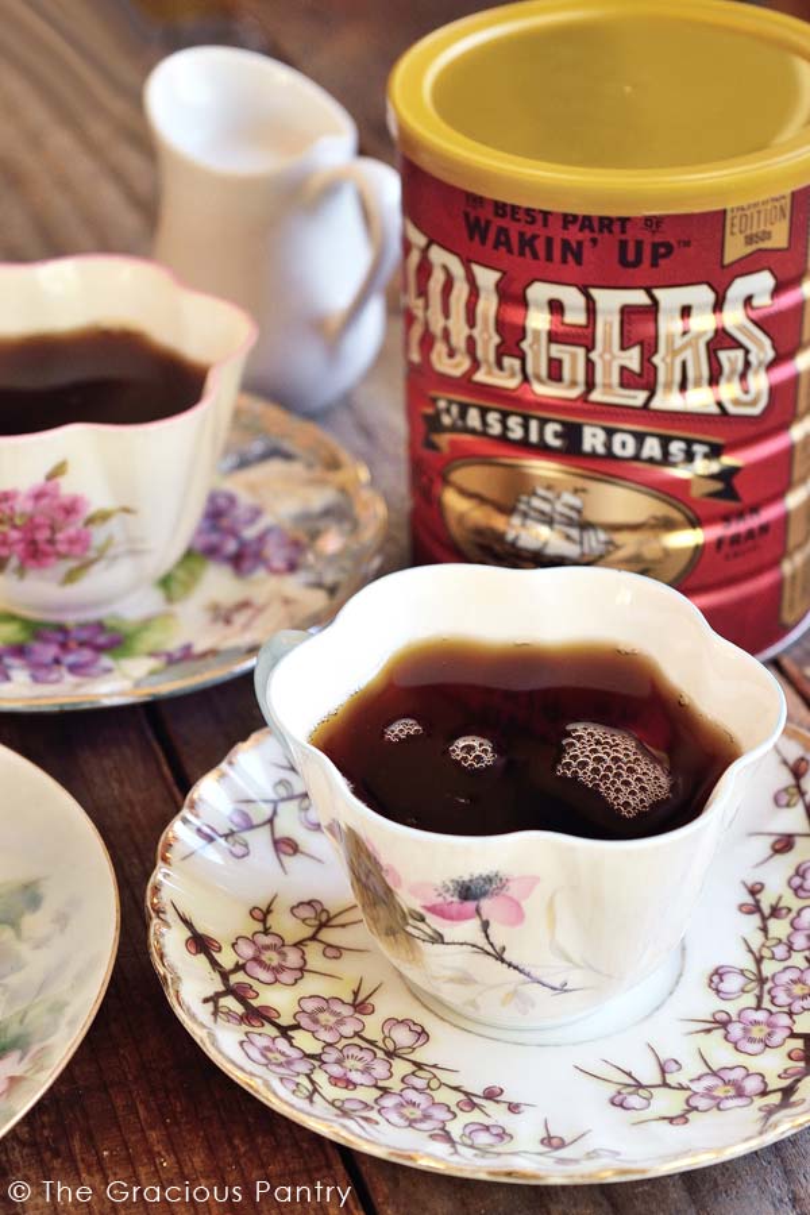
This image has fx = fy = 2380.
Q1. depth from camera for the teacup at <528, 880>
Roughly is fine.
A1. I'd say 46 centimeters.

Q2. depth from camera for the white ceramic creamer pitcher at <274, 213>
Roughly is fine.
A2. I'd say 69 centimeters.

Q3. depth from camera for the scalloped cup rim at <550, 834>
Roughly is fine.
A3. I'd say 45 centimeters.

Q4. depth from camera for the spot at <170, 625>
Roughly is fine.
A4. I'd say 63 centimeters.

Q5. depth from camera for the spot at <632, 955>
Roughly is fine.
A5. I'd say 47 centimeters.

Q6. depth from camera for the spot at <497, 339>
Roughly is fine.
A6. I'd say 56 centimeters.

